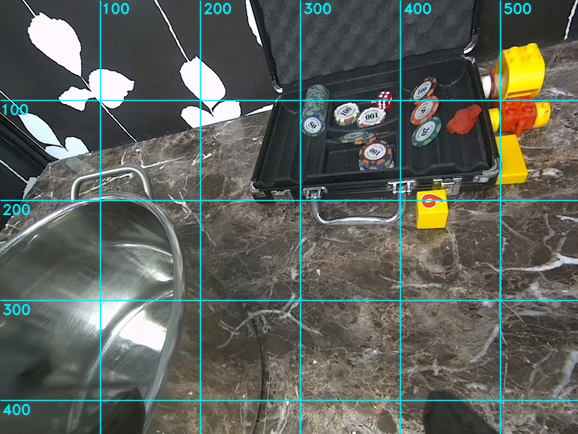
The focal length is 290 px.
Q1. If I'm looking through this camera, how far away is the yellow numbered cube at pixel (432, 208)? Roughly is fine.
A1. 301 mm

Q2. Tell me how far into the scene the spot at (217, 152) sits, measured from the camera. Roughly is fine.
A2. 521 mm

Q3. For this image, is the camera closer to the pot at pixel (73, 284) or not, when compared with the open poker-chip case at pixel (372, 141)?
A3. yes

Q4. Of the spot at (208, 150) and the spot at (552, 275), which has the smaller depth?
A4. the spot at (552, 275)

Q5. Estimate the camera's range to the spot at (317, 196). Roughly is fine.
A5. 355 mm

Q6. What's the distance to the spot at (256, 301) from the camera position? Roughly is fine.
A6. 334 mm

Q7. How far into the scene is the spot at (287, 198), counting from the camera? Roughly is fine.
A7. 381 mm

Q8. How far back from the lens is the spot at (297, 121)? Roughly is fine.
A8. 474 mm

